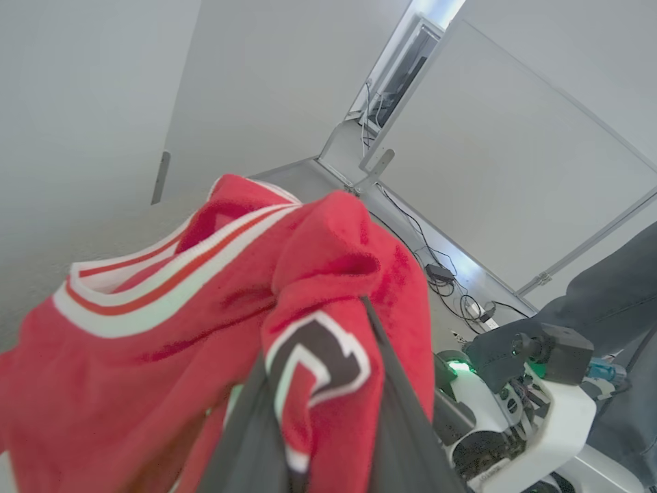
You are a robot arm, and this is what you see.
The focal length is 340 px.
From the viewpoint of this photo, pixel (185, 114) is 24 inches away.
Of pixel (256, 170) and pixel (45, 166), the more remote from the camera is pixel (256, 170).
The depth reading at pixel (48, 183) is 18 inches.
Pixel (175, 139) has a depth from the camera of 25 inches.
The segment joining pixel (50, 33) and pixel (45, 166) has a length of 7 inches.
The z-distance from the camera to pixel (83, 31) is 15 inches.
